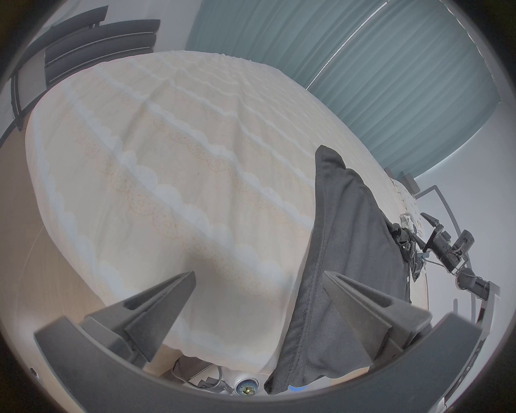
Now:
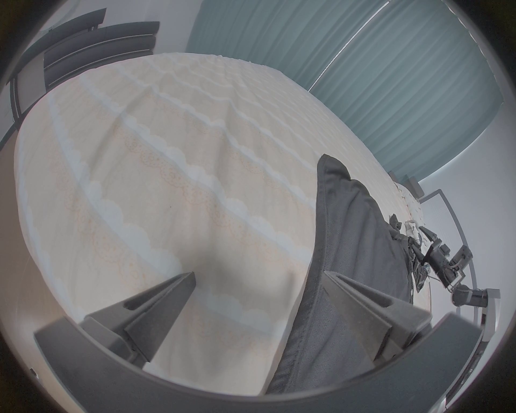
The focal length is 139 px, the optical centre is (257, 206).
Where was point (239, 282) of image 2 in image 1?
[255, 236]
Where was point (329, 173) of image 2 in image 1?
[326, 160]
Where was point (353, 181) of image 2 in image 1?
[348, 170]
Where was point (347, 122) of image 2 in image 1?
[344, 120]
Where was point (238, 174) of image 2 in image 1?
[250, 154]
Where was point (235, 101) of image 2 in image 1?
[242, 96]
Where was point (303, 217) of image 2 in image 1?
[304, 193]
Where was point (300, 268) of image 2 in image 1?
[304, 232]
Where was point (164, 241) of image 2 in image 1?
[194, 198]
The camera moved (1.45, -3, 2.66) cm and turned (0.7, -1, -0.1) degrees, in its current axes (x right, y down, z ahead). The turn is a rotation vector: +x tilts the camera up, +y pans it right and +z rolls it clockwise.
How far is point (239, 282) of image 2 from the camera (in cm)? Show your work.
Same point in image 1: (255, 236)
Lens distortion: too large to triangulate
Estimated depth ≈ 10.0 cm
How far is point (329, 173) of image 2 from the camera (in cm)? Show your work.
Same point in image 1: (326, 160)
Lens distortion: too large to triangulate
Estimated depth ≈ 24.7 cm
